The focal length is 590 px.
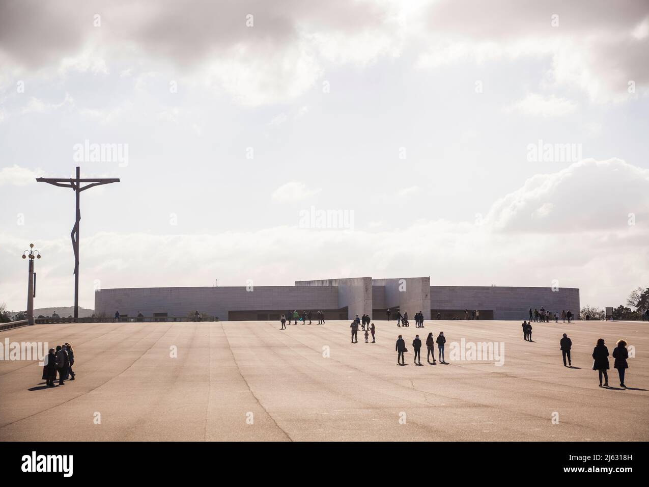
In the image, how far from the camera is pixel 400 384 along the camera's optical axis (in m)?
21.6

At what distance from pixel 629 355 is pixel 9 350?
34.3 meters

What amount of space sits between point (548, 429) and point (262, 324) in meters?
48.8

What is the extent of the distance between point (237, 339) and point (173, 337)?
16.8ft

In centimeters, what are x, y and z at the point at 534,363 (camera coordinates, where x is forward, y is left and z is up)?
(2885, -1021, -584)

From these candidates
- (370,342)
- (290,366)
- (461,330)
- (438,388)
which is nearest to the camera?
(438,388)

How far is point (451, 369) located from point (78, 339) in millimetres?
27585

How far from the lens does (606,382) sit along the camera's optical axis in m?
20.1

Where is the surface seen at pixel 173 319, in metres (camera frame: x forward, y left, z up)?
(78.20, 19.91, -10.03)

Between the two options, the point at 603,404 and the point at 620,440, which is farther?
the point at 603,404

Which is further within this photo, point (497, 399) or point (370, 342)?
point (370, 342)

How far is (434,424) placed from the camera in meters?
13.4

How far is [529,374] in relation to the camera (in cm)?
2456

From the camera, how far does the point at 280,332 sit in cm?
4989

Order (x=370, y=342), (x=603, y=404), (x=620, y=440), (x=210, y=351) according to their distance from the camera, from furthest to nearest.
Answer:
1. (x=370, y=342)
2. (x=210, y=351)
3. (x=603, y=404)
4. (x=620, y=440)

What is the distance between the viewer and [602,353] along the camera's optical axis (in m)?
20.1

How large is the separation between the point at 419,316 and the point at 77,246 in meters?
32.2

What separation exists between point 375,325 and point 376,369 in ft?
109

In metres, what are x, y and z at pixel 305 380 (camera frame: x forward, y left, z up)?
(22.66, 0.74, -5.24)

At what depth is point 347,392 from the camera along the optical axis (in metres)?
19.3

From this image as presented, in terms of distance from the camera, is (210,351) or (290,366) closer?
(290,366)

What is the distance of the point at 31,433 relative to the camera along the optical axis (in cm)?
1255
